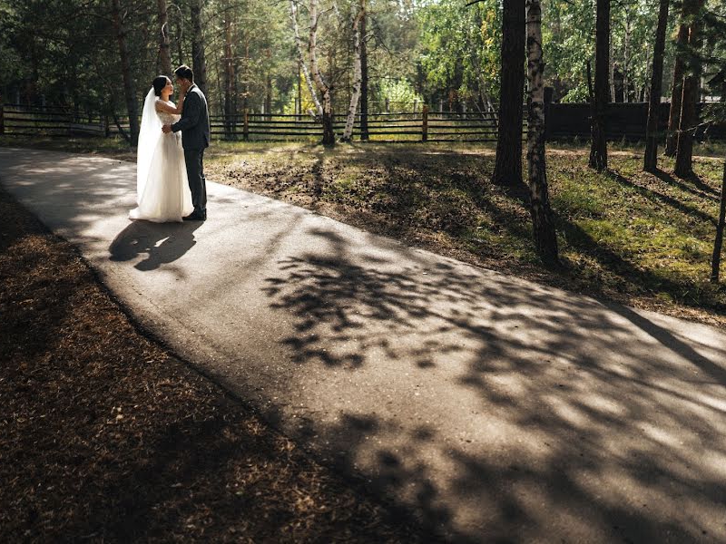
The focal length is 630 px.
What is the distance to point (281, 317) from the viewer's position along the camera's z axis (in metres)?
6.22

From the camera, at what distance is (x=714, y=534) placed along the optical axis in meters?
3.51

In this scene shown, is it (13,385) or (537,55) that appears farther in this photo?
(537,55)

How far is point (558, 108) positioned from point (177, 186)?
18764mm

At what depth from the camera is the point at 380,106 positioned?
2076 inches

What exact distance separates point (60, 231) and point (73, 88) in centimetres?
2144

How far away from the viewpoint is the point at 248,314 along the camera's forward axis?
20.6ft

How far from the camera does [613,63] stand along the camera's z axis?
3465cm

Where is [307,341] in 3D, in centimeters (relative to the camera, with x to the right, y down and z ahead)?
(-51, 63, 571)

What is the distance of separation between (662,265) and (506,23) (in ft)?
21.2

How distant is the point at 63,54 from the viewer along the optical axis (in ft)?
88.5

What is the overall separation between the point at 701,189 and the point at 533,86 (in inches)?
343

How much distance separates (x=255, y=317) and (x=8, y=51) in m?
33.7

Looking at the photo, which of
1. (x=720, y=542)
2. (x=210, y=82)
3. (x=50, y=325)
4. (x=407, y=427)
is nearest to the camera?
(x=720, y=542)

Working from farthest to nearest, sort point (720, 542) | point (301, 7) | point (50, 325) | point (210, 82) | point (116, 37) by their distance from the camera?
1. point (210, 82)
2. point (301, 7)
3. point (116, 37)
4. point (50, 325)
5. point (720, 542)

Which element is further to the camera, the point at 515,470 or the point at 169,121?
the point at 169,121

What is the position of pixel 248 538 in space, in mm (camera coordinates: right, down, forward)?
(-620, 1436, 3400)

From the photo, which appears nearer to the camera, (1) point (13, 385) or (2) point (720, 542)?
(2) point (720, 542)

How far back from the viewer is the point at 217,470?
3.94 m

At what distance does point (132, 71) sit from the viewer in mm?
29100

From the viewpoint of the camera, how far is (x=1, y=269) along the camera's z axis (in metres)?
7.36

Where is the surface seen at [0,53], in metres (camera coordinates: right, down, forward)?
(-21.93, -13.20, 37.87)

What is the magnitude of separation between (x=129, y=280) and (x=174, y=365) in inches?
87.0
